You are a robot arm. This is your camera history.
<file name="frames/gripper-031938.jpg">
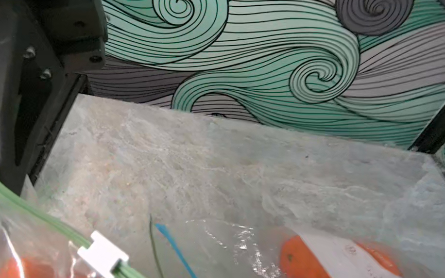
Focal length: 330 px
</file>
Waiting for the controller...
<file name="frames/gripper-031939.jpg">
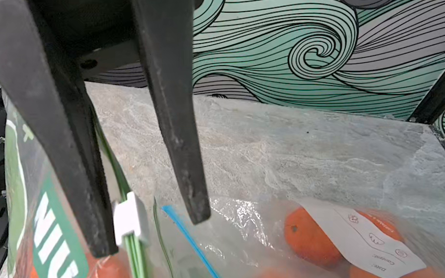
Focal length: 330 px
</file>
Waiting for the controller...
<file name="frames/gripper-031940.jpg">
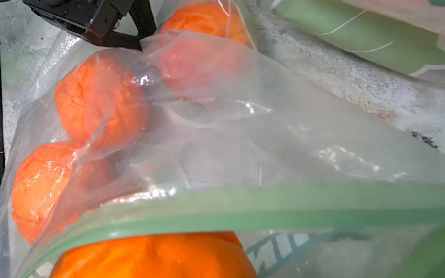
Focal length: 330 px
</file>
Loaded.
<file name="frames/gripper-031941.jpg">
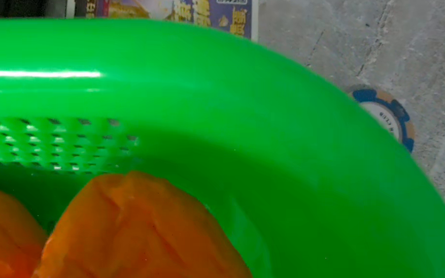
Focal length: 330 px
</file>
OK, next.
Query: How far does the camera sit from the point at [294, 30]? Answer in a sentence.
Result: Relative to the camera, the point at [294, 30] sits at a depth of 18.0 cm.
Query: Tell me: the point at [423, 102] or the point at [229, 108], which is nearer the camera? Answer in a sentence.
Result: Of the point at [423, 102] and the point at [229, 108], the lower depth value goes to the point at [229, 108].
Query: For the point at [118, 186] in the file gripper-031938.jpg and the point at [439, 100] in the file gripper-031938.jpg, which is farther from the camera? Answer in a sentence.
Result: Between the point at [439, 100] in the file gripper-031938.jpg and the point at [118, 186] in the file gripper-031938.jpg, the one that lies farther from the camera is the point at [439, 100] in the file gripper-031938.jpg.
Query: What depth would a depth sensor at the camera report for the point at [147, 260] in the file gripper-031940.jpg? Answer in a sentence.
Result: The point at [147, 260] in the file gripper-031940.jpg is at a depth of 7.5 cm.
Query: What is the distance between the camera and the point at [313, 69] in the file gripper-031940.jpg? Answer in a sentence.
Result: The estimated depth of the point at [313, 69] in the file gripper-031940.jpg from the camera is 28.3 cm.
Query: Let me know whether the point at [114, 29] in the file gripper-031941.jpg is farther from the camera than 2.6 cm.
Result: Yes
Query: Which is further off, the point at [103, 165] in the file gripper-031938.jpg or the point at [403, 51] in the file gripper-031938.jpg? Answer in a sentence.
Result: From the camera's viewpoint, the farther of the point at [103, 165] in the file gripper-031938.jpg and the point at [403, 51] in the file gripper-031938.jpg is the point at [403, 51] in the file gripper-031938.jpg.
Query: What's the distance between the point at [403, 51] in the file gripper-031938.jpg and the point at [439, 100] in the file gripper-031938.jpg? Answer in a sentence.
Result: Measured point to point, the point at [403, 51] in the file gripper-031938.jpg and the point at [439, 100] in the file gripper-031938.jpg are 14.0 cm apart.
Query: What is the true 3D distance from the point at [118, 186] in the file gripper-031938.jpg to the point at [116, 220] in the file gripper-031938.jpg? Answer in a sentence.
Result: The segment joining the point at [118, 186] in the file gripper-031938.jpg and the point at [116, 220] in the file gripper-031938.jpg has a length of 5.9 cm.
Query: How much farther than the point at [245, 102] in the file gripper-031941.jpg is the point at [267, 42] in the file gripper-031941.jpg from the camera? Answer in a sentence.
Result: The distance from the camera to the point at [267, 42] in the file gripper-031941.jpg minus the distance to the point at [245, 102] in the file gripper-031941.jpg comes out to 10.8 cm.
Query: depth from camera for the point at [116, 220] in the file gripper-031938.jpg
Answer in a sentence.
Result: Measured from the camera, the point at [116, 220] in the file gripper-031938.jpg is 46.5 cm away.
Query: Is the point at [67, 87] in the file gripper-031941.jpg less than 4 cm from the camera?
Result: No
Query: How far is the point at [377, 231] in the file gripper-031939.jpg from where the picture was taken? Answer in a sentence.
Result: From the lens, the point at [377, 231] in the file gripper-031939.jpg is about 42.1 cm away.
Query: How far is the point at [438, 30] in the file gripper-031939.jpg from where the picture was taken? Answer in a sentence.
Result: The distance between the lens and the point at [438, 30] in the file gripper-031939.jpg is 70.6 cm.
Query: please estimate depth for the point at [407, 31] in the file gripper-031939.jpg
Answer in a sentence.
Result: The scene depth at the point at [407, 31] in the file gripper-031939.jpg is 70.2 cm.
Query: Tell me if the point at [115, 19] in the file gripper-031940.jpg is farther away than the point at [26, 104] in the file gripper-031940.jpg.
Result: No
